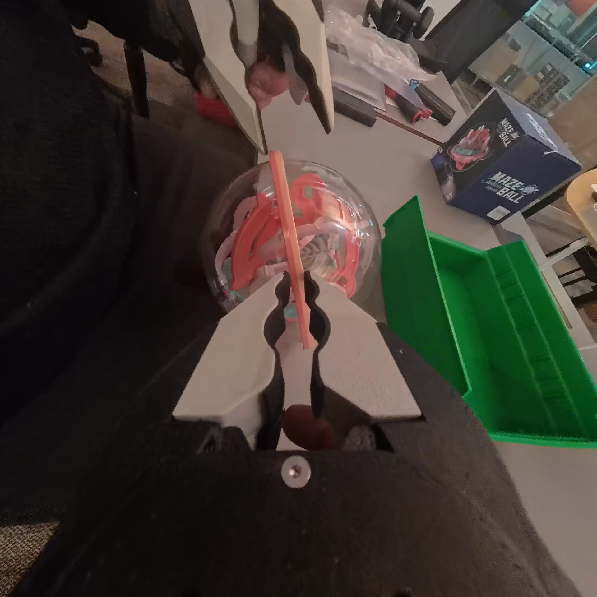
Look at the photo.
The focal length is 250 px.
In this picture, how far from the camera is the surface at (396, 310)? Use mm. Reply in plain English.
The z-distance from the camera to the surface at (396, 310) is 329 mm.
Tell me how far into the scene the surface at (243, 180) sits, measured from the camera. Use mm. Reply in plain English.
Measured from the camera, the surface at (243, 180) is 184 mm away.
Does the camera see the surface at (313, 209) from a shorter distance than the surface at (579, 94)? Yes or no?
Yes.
Work out which of the surface at (421, 582) and the surface at (90, 163) is closer to the camera. Reply in plain English.
For the surface at (421, 582) versus the surface at (90, 163), closer to the camera is the surface at (421, 582).
The surface at (70, 185) — depth? Use mm. Reply in plain English.
The camera sees the surface at (70, 185) at a depth of 175 mm.
